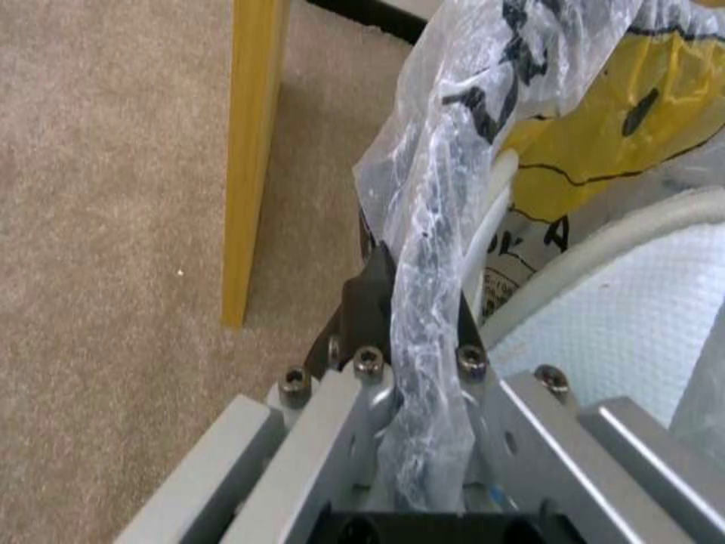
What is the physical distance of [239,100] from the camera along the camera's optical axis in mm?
305

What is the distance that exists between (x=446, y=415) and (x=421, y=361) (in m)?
0.013

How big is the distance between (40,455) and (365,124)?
0.568 metres

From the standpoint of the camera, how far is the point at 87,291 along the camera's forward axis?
40.2 centimetres

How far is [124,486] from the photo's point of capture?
33.0 cm

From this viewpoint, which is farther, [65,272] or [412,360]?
[65,272]

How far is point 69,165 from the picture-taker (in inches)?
18.40

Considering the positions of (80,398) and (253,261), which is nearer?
(80,398)

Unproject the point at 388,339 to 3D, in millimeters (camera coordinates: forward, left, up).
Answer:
(107, -8, -14)

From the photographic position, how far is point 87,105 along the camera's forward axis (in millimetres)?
520

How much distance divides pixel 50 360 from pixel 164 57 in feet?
1.392

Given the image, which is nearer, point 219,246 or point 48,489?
point 48,489

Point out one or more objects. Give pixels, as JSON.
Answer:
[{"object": "bag", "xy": [454, 151]}]

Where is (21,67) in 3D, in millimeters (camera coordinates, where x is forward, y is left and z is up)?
(517, 481, 218)

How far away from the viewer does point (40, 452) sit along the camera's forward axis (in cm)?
32.5

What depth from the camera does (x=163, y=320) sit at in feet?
1.349

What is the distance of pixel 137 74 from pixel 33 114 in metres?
0.146

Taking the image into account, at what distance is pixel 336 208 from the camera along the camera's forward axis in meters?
0.560
